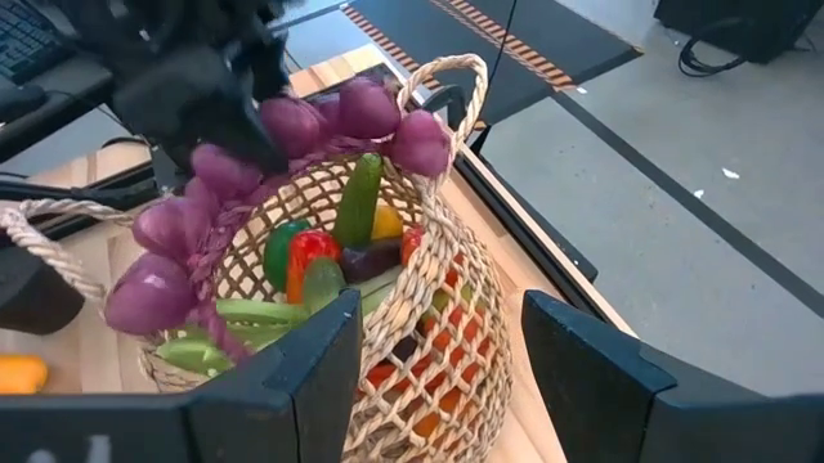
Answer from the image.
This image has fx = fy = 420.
Q: To reach where the tan open-weave basket at pixel (384, 439) sits, must the cucumber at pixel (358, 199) move closer to the camera or farther from the camera?
1) closer
2) farther
A: 1
Q: Down or up in the picture: which way must the cucumber go to end up at the tan open-weave basket at pixel (384, 439)?
1) up
2) down
A: 2
Q: Which side of the tan open-weave basket at pixel (384, 439) are the jaws on in the picture, left or right?
1) right
2) left
A: 1
Q: Tell me: right or left, which direction moves the gripper toward the cucumber?
1) right
2) left
A: 2
